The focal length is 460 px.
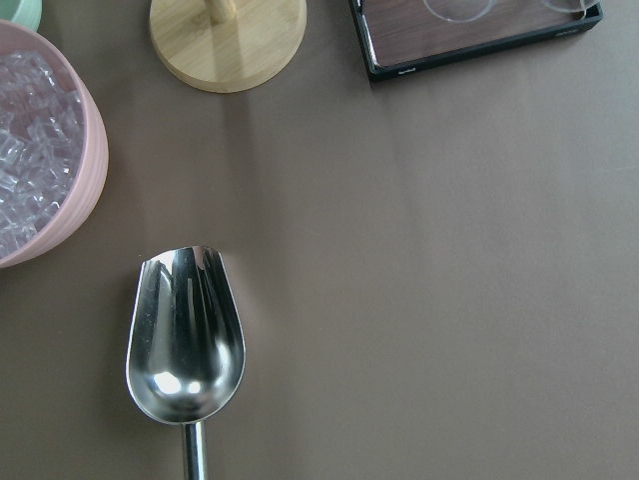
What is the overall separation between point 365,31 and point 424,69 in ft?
0.21

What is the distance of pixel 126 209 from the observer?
0.43 m

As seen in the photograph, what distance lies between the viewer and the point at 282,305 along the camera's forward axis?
16.16 inches

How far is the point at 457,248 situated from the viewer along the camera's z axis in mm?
409

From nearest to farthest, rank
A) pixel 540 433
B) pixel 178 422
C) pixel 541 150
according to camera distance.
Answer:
pixel 178 422, pixel 540 433, pixel 541 150

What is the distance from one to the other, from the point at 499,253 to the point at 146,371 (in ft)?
1.04

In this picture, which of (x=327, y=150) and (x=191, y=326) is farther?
(x=327, y=150)

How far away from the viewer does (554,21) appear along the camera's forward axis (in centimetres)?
42.4

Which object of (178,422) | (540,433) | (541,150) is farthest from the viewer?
(541,150)

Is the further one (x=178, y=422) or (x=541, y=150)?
(x=541, y=150)

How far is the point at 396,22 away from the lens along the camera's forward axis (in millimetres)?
433

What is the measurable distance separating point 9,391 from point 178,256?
0.19 m

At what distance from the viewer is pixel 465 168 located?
417 mm

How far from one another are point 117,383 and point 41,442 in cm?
8.4

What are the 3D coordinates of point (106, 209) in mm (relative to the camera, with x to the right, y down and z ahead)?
(-200, -27, 431)

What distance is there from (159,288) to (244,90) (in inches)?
7.84

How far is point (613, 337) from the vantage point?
0.39 meters

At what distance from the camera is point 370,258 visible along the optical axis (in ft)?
1.35

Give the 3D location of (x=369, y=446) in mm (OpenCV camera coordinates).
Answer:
(42, 176, 391)

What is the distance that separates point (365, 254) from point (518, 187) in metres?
0.15

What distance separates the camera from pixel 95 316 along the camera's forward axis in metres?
0.42

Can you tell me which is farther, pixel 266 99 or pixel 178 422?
pixel 266 99

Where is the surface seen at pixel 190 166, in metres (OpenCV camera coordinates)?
(-0.122, -0.067, 0.431)
